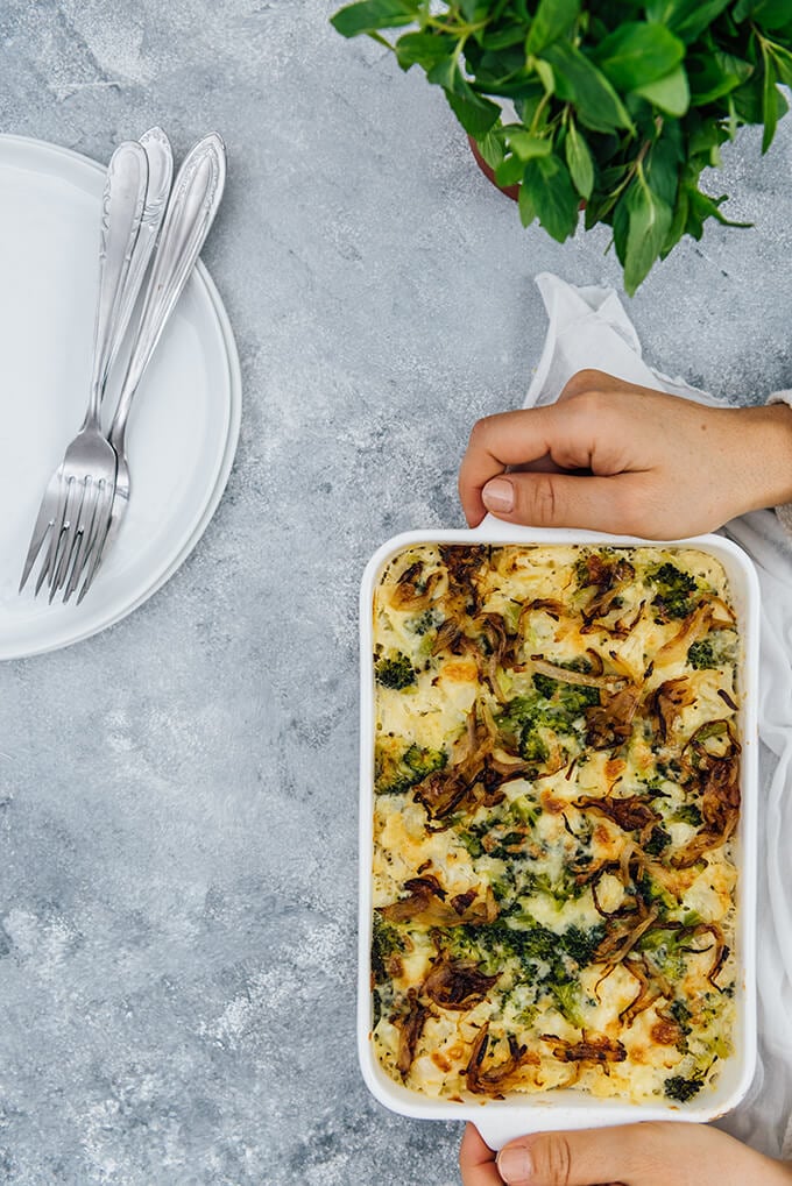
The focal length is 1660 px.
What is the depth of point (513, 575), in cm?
68.6
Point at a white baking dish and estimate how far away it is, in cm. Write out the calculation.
Location: (571, 1100)
Endpoints: (561, 1128), (591, 535)
Span in the image = √((591 - 561)² + (1128 - 535)²) = 594 px
Actual span ≈ 24.0 cm
Distance from the camera = focal length · actual span / span in the image = 1660 · 24.0 / 594 = 67.1 cm
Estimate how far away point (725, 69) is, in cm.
56.5
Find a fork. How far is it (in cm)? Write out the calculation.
Location: (128, 305)
Endpoints: (64, 601), (164, 134)
Span in the image = √((164 - 64)² + (601 - 134)²) = 478 px
Actual span ≈ 21.3 cm
Distance from the camera = focal length · actual span / span in the image = 1660 · 21.3 / 478 = 74.0 cm
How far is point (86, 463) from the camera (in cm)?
74.2
